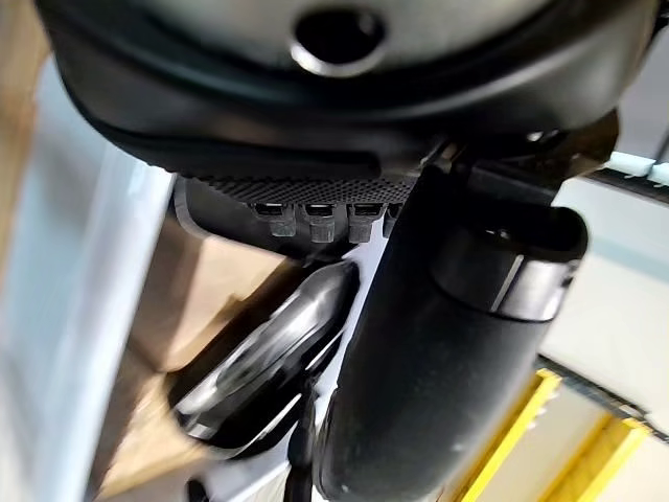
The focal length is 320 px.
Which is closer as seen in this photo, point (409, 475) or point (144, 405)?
point (409, 475)

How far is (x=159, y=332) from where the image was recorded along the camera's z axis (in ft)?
1.04

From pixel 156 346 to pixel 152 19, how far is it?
0.35 metres

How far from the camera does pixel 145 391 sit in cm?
33.5

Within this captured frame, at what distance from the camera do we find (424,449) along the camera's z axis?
76 mm

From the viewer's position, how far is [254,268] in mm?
321

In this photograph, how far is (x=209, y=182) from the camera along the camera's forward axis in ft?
0.26

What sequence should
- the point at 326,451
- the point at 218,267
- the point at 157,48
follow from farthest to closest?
the point at 218,267
the point at 326,451
the point at 157,48

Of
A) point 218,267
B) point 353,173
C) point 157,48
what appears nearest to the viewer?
point 157,48

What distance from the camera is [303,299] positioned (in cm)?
38.8

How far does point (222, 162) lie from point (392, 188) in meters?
0.04

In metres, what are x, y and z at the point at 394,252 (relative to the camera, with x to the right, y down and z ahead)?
(0.009, -0.002, 0.067)

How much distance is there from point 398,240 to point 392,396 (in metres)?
0.04

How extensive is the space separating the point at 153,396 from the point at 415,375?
366 mm

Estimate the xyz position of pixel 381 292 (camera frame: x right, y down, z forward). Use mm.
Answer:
(7, 6, 70)

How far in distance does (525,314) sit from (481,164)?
0.03 m

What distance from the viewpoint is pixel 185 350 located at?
1.062ft

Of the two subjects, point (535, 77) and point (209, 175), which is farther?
point (209, 175)

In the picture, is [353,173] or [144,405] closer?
[353,173]

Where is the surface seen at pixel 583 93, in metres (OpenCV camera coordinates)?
(0.034, -0.025, 0.046)

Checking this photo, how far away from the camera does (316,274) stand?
0.38 meters

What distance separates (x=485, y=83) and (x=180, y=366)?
14.59 inches

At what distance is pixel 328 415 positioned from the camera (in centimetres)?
9.5
